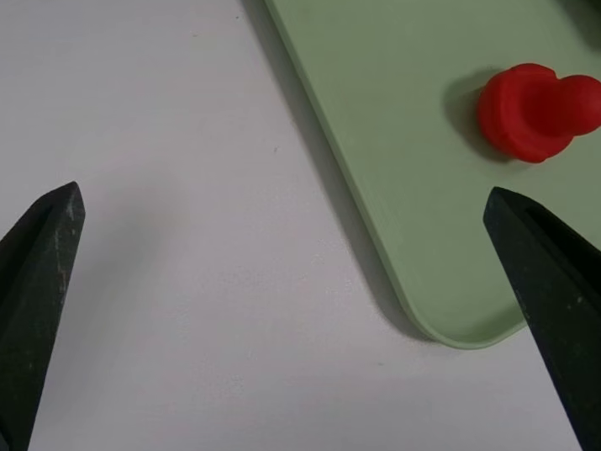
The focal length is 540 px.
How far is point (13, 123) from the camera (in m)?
0.220
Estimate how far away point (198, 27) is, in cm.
24.1
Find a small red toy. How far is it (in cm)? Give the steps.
Pixel: (540, 111)
Edge pixels: (530, 162), (552, 69)
Span in pixels = √((552 - 530)² + (162 - 69)²) = 96 px
True span ≈ 4.3 cm
Depth = focal length × true span / span in pixels = 540 × 4.3 / 96 = 24.2 cm
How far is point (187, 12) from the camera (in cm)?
24.0
